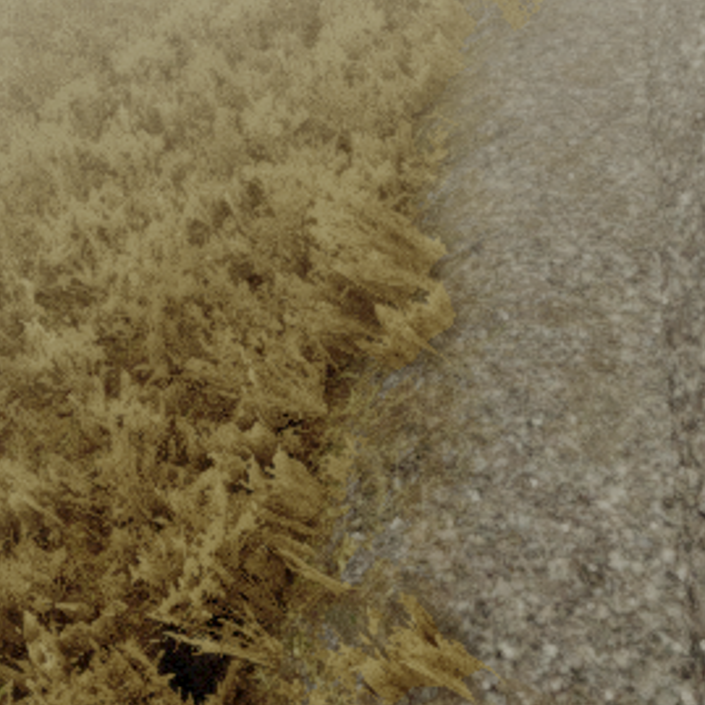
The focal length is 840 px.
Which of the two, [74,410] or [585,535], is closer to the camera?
[585,535]

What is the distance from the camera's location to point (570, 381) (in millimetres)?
3770

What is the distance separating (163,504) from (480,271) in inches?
77.0

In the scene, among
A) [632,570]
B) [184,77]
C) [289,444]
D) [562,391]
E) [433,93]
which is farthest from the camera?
[184,77]

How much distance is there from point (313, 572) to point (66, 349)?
210 cm

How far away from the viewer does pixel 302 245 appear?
4.76 metres

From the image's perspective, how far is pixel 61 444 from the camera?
4523mm

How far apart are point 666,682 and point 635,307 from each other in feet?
5.61

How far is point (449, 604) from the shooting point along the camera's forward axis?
319 cm

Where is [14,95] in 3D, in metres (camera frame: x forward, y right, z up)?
(6.88, -2.94, 2.23)

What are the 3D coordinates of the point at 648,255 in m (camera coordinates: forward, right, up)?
(4.23, 1.40, 0.48)

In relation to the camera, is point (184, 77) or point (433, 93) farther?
point (184, 77)

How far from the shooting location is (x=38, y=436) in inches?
179

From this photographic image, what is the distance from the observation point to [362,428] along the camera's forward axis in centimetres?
408

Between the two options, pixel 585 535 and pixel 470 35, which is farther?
pixel 470 35

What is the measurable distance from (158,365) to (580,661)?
2.74 metres

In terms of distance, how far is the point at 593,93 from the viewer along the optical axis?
5199 mm

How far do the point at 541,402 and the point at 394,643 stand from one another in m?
1.30

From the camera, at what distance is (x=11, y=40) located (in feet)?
24.5

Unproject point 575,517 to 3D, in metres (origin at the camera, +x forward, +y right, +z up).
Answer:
(3.34, 0.82, -0.62)

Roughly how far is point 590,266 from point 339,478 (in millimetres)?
1606

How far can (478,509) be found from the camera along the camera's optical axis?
135 inches

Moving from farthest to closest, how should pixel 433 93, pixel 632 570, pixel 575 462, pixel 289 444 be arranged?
pixel 433 93
pixel 289 444
pixel 575 462
pixel 632 570
